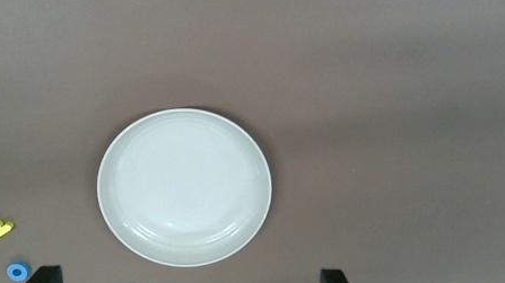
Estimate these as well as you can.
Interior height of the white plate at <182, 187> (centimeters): 1.7 cm
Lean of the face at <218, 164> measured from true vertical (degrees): 89 deg
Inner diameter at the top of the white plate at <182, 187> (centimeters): 18.7 cm
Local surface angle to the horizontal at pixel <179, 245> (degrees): 20 deg
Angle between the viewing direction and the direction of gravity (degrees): 20 deg
